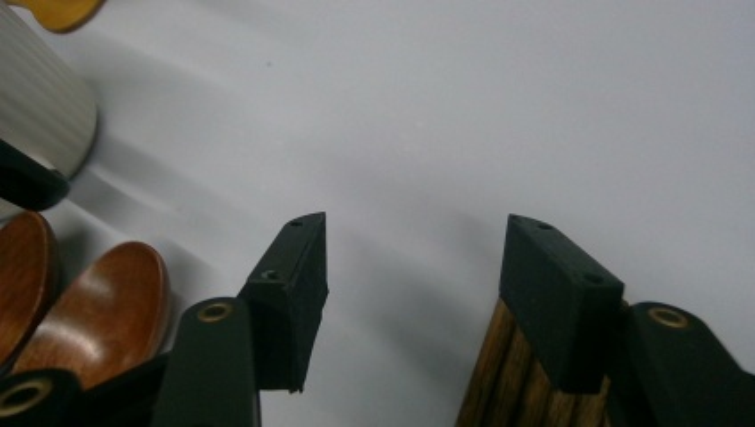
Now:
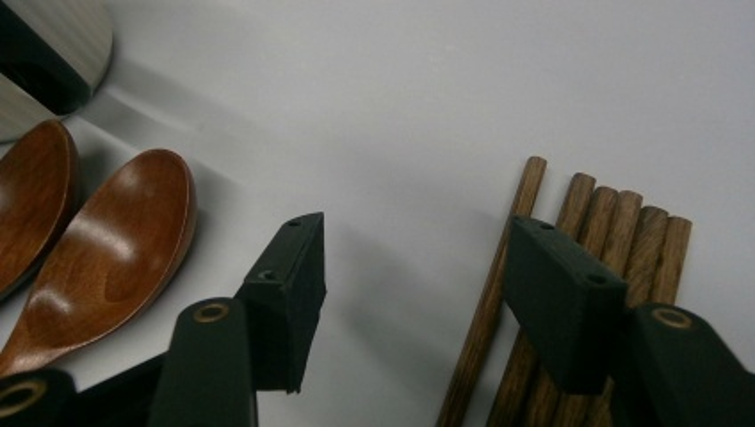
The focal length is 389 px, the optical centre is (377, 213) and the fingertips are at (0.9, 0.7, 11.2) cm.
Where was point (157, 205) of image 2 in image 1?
[132, 294]
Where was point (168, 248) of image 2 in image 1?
[142, 339]
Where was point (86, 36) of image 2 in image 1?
[67, 121]
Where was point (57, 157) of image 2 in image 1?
[37, 247]
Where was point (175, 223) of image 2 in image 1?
[149, 312]
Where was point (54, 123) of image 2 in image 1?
[34, 214]
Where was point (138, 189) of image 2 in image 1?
[113, 280]
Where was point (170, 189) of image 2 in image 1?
[144, 279]
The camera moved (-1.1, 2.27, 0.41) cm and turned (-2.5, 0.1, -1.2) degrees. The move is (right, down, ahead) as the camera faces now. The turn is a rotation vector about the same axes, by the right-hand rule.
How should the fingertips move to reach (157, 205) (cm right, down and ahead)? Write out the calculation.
Match in image 1: (132, 294)
Lens distortion: small
Corrected for the turn = (132, 294) rotated by (2.5, -0.1, 1.2) degrees = (132, 271)
Disparity in y = 271 − 205 = 66 px
Pixels from centre = 271 − 213 = 58 px
Depth = (focal length × move down − pixels from centre × move ahead) ÷ disparity = (389 × 2.27 − 58 × 0.41) ÷ 66 = (883.03 − 23.78) ÷ 66 = 859.25 ÷ 66 = 13.0 cm
Right of the camera = (x − centre x) × depth ÷ focal length = (157 − 377) × 13.0 ÷ 389 = -7.4 cm
Down from the camera = (y − centre y) × depth ÷ focal length = (205 − 213) × 13.0 ÷ 389 = -0.3 cm
From the fingertips = (right, down, depth) − fingertips = (-7.4, -0.3, 13.0) − (0.9, 0.7, 11.2) = (-8.3, -1.0, 1.8) cm
Is that point where the fingertips would close? no
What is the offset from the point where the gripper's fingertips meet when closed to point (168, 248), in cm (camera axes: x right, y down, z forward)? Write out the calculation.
Match in image 1: (142, 339)
Lens distortion: small
Corrected for the turn = (142, 339) rotated by (2.5, -0.1, 1.2) degrees = (142, 316)
Disparity in y = 316 − 248 = 68 px
Pixels from centre = 316 − 213 = 103 px
Depth = (focal length × move down − pixels from centre × move ahead) ÷ disparity = (389 × 2.27 − 103 × 0.41) ÷ 68 = (883.03 − 42.23) ÷ 68 = 840.8 ÷ 68 = 12.4 cm
Right of the camera = (x − centre x) × depth ÷ focal length = (168 − 377) × 12.4 ÷ 389 = -6.7 cm
Down from the camera = (y − centre y) × depth ÷ focal length = (248 − 213) × 12.4 ÷ 389 = 1.1 cm
From the fingertips = (right, down, depth) − fingertips = (-6.7, 1.1, 12.4) − (0.9, 0.7, 11.2) = (-7.6, 0.4, 1.2) cm
Is that point where the fingertips would close? no
